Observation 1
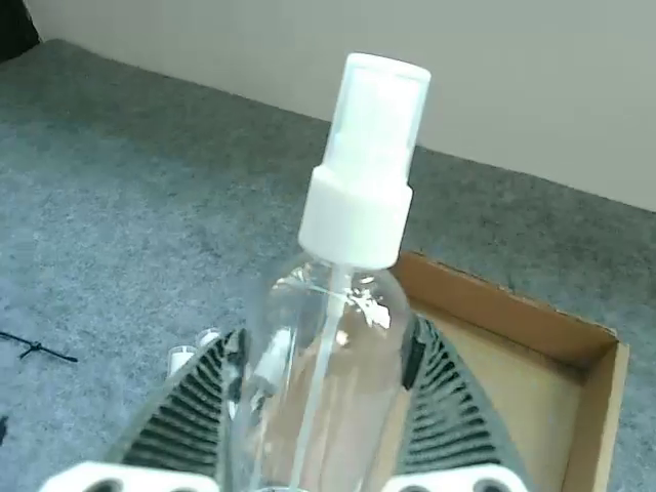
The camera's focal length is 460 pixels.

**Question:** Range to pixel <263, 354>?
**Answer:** about 11.2cm

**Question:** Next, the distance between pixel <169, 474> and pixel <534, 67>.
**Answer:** about 36.0cm

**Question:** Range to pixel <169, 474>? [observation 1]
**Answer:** about 7.2cm

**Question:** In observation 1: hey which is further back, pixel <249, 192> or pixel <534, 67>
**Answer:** pixel <249, 192>

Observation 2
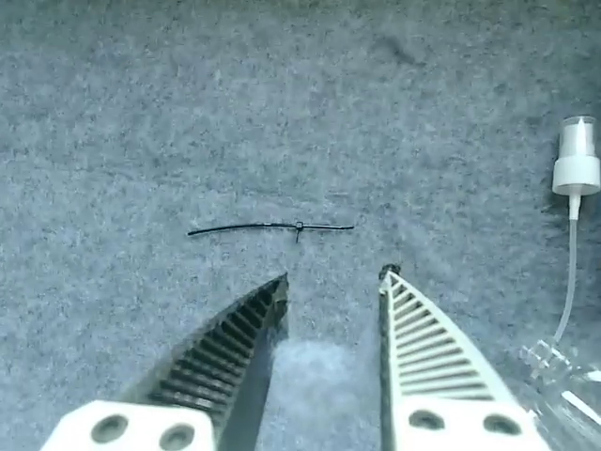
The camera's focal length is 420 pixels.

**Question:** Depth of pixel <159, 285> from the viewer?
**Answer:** about 28.4cm

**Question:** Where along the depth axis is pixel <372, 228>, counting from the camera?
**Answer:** about 26.2cm

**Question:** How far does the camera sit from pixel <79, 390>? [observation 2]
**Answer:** about 28.3cm

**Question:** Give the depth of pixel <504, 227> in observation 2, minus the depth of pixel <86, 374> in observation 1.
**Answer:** -4.3cm

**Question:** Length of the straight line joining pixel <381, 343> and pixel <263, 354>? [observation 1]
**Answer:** about 2.8cm

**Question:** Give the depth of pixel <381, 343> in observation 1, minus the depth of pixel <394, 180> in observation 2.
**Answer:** -15.4cm

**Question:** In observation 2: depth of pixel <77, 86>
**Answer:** about 32.2cm

